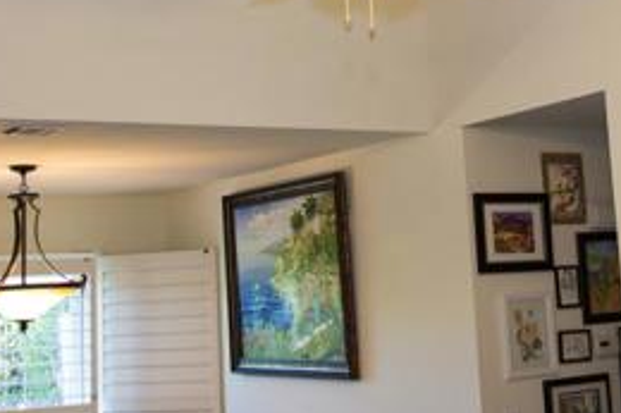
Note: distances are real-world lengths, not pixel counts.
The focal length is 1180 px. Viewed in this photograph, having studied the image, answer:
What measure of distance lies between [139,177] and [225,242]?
24.6 inches

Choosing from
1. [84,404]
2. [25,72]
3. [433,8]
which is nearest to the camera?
[25,72]

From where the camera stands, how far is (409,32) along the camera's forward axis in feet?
17.4

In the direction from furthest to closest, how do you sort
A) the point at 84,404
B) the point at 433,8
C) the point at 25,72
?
1. the point at 84,404
2. the point at 433,8
3. the point at 25,72

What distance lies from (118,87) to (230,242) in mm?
2298

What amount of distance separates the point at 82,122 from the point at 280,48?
91 cm

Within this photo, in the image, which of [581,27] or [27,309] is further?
[27,309]

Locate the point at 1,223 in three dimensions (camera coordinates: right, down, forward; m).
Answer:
(-1.87, 0.09, 7.34)

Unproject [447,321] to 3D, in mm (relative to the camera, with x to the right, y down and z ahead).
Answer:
(599, 494, 5159)

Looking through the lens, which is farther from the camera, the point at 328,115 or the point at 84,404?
the point at 84,404

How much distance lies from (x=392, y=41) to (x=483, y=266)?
1.09 meters

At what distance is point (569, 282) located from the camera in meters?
5.30

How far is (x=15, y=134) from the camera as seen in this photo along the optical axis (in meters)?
4.83

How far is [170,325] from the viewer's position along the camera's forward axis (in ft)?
23.2

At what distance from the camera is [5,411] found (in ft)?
23.6

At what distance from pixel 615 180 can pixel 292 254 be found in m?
2.30

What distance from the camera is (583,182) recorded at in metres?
5.44

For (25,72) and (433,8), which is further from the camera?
(433,8)

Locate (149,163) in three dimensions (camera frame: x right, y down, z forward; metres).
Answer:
(-0.80, -0.22, 5.95)

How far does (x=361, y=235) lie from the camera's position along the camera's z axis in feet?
18.8

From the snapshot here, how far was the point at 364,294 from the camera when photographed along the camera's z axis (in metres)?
5.69

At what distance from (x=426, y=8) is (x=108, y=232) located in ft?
10.4

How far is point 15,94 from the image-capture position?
4422mm
